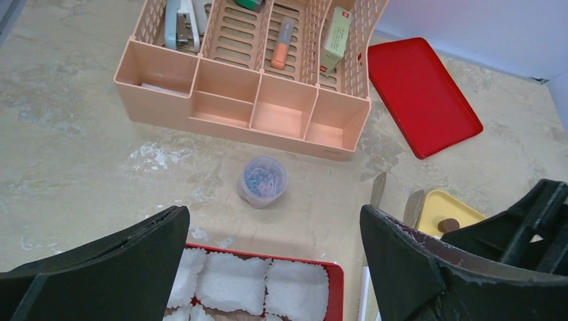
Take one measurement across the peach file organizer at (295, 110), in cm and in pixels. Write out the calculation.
Real size ≈ 33.0 cm
Opposite edges: (126, 43), (368, 81)
Apparent size = √((368 - 126)² + (81 - 43)²) = 245 px
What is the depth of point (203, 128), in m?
0.399
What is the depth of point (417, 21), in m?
0.612
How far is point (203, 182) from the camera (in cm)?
39.3
